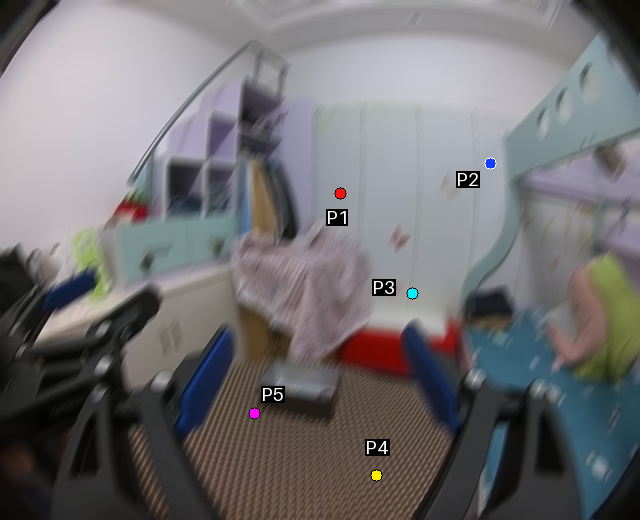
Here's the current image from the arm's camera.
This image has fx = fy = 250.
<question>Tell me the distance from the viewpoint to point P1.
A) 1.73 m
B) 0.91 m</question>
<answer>A)</answer>
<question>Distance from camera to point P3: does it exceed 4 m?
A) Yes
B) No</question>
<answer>B)</answer>
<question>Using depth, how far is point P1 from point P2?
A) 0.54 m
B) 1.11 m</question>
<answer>B)</answer>
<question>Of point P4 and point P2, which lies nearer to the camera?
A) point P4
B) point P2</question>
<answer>A)</answer>
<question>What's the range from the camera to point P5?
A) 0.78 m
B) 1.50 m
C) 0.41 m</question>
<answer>C)</answer>
